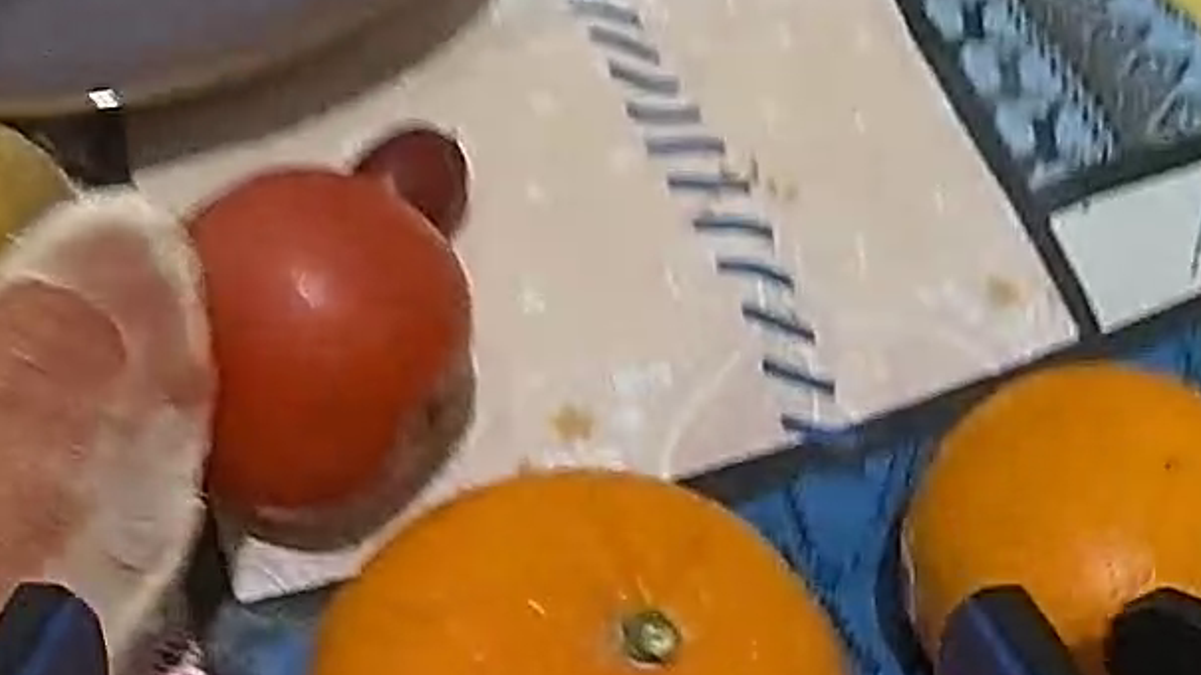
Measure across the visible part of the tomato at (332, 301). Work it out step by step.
Physical span ≈ 4.6 cm
Edge pixels: (324, 168), (346, 501)
Apparent span = √((346 - 324)² + (501 - 168)²) = 334 px
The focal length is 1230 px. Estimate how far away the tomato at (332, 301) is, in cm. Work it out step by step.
Depth = focal length · physical span / apparent span = 1230 · 4.6 / 334 = 16.9 cm
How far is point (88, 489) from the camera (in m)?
0.14
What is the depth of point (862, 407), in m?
0.20
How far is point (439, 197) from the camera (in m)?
0.20
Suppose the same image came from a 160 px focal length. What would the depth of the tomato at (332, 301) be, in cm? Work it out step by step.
Depth = focal length · physical span / apparent span = 160 · 4.6 / 334 = 2.2 cm
